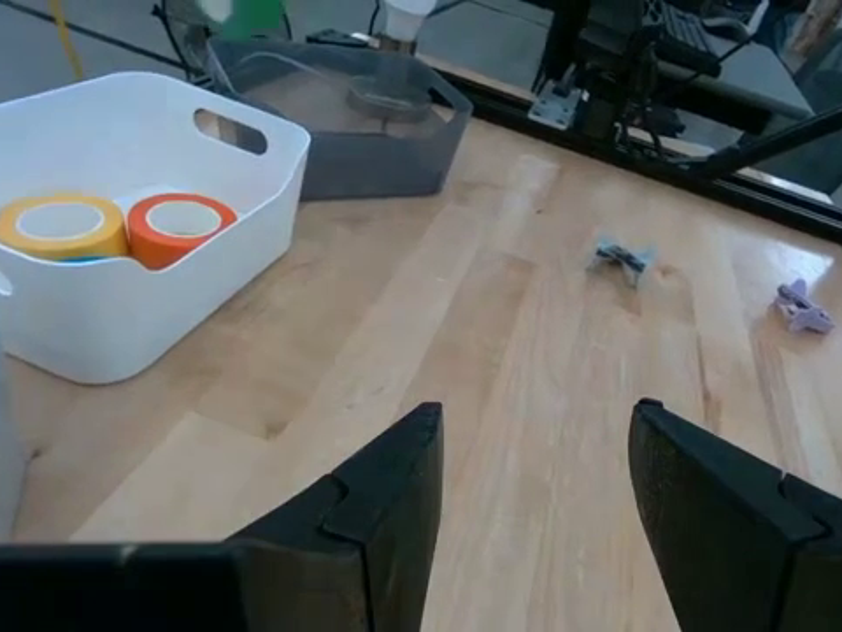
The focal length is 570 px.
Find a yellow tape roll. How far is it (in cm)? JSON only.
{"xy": [57, 227], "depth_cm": 31.3}
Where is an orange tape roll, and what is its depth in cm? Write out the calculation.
Location: (178, 220)
Edges: (132, 249), (207, 197)
Apparent size = sqrt((207 - 132)^2 + (249 - 197)^2) = 91 px
True size: about 5.8 cm
Distance = focal length * true size / apparent size = 570 * 5.8 / 91 = 36.3 cm
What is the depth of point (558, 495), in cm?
29.6
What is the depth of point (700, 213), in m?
0.638
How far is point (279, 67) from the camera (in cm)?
57.9
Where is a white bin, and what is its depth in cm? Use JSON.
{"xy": [102, 139], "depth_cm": 36.5}
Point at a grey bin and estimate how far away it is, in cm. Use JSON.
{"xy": [379, 157], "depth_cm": 45.4}
